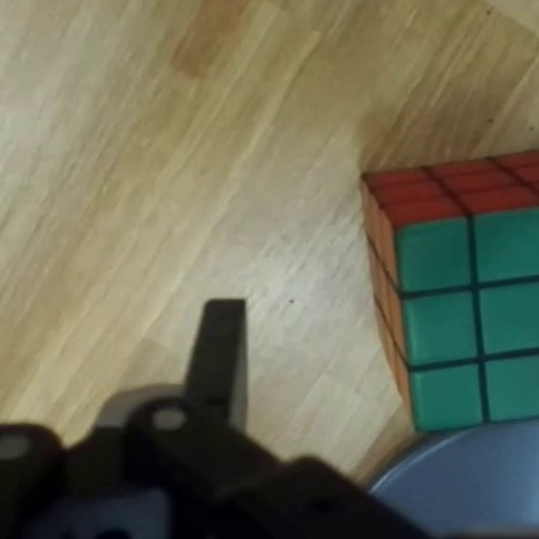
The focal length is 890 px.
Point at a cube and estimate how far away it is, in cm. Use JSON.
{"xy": [498, 250], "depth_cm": 20.6}
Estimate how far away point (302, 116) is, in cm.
24.9
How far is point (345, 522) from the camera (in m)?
0.089
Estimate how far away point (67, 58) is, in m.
0.239
